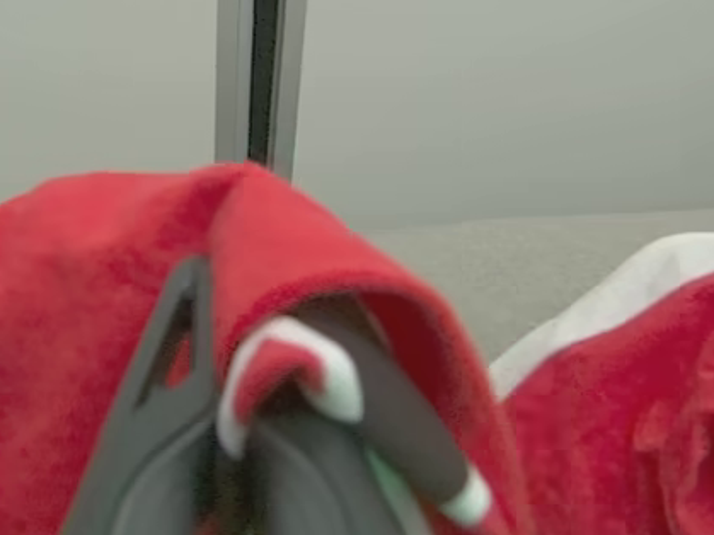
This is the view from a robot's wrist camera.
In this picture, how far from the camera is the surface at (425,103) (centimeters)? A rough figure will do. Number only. 77
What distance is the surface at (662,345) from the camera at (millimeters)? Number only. 261
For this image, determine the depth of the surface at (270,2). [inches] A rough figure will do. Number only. 27
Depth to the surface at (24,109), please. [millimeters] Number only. 642
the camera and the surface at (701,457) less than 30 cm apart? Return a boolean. True
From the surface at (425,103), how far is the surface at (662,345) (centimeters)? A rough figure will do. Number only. 54
